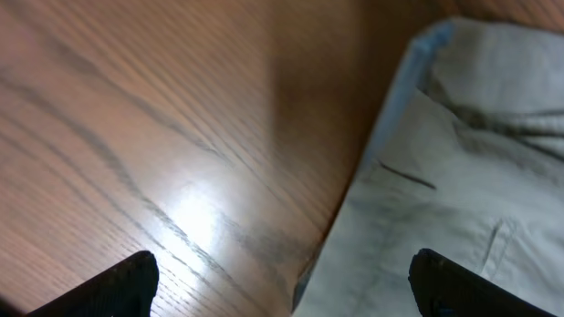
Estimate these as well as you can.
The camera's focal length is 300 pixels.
the surface at (412, 36) depth (centimetres) = 21.3
estimated depth of the surface at (198, 176) (centimetres) = 22.3
the surface at (389, 233) observed depth (centimetres) = 22.8
